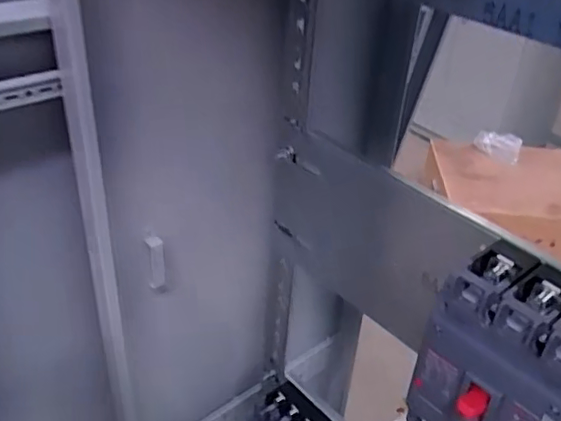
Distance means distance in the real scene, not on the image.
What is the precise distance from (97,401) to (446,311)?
2.256ft

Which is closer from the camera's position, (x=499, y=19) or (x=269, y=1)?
(x=499, y=19)

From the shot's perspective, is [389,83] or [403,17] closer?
[403,17]

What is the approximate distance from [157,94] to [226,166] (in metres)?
0.139

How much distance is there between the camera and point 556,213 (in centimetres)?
220.8

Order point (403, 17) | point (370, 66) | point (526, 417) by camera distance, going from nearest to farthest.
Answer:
point (526, 417) < point (403, 17) < point (370, 66)

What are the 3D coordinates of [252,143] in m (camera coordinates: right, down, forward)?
(-0.032, -0.078, 0.686)

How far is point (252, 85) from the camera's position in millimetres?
614

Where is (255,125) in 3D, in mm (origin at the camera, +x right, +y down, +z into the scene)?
(-27, -95, 662)

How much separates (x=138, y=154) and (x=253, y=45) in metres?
0.206

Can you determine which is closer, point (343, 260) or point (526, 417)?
point (526, 417)

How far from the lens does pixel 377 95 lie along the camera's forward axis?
2.252 ft

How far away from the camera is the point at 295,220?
62.5 centimetres

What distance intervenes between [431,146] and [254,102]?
2.178m

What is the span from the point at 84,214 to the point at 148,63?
15.8 cm

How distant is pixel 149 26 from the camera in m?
0.507

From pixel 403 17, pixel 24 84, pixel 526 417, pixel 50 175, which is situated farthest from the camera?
pixel 403 17

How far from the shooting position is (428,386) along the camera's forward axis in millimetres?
426

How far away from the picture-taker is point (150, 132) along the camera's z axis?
664 mm

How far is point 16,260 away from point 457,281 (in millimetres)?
373

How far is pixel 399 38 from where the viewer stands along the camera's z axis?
23.64 inches

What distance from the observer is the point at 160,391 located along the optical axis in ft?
2.919

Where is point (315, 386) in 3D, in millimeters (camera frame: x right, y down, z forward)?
(54, 270, 894)
